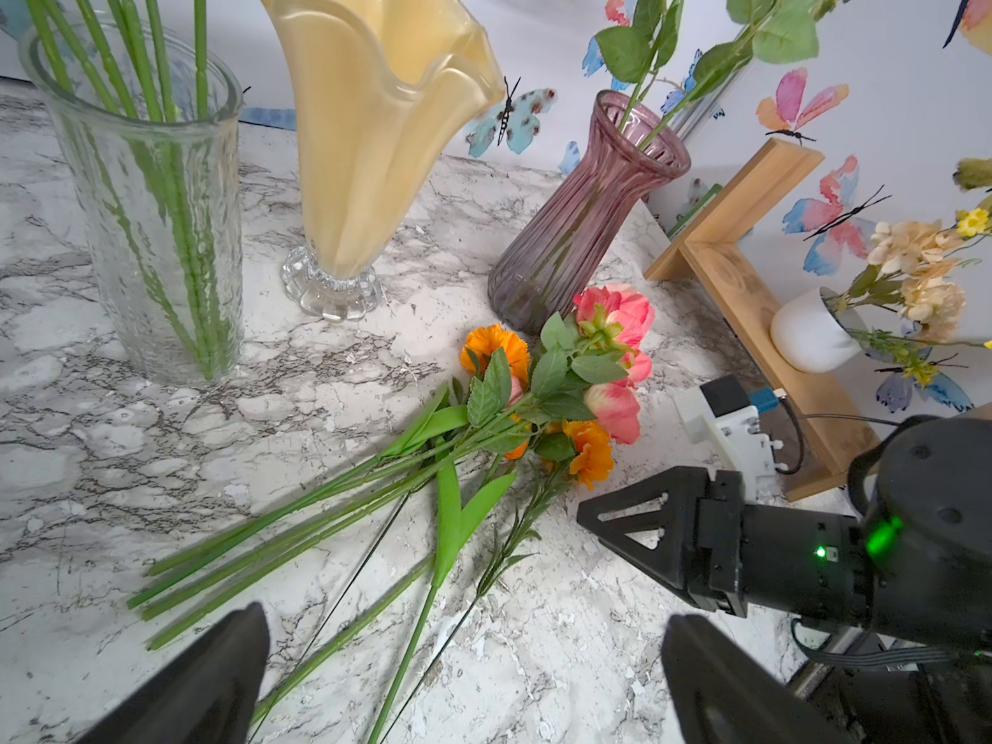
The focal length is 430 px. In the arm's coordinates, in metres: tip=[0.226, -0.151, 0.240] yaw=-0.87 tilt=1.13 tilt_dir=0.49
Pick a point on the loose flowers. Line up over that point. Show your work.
Loose flowers: pixel (508, 424)
Spot straight below the gripper: (316, 684)
Offset right in the picture ≈ 0.123 m
Offset up in the picture ≈ 0.180 m
Picture right, in the arm's axes = (cos(yaw), sin(yaw)) = (cos(-0.87), sin(-0.87)) = (0.645, -0.764)
Picture up, in the arm's axes = (-sin(yaw), cos(yaw)) = (0.764, 0.645)
Move = offset right × picture right + offset up × picture up = 0.123 × (0.645, -0.764) + 0.180 × (0.764, 0.645) = (0.217, 0.022) m
Target = tip + move = (0.226, -0.151) + (0.217, 0.022) = (0.443, -0.129) m
Distance to move = √(0.217² + 0.022²) = 0.218 m
Lined up already (within 0.02 m)? 0.218 ≥ 0.02, so no
